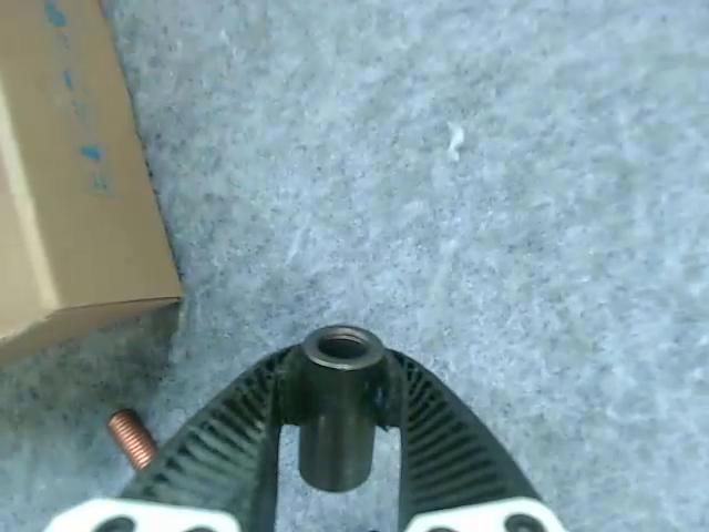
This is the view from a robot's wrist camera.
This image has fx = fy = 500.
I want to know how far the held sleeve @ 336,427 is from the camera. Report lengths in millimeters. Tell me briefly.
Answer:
The held sleeve @ 336,427 is at a depth of 112 mm.
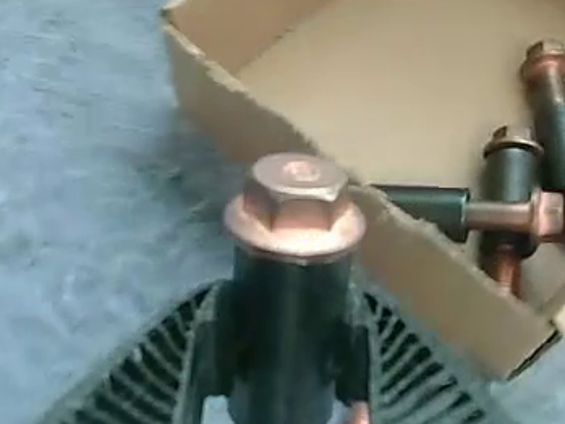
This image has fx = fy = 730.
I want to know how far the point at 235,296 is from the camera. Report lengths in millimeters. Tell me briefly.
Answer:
The point at 235,296 is at a depth of 116 mm.
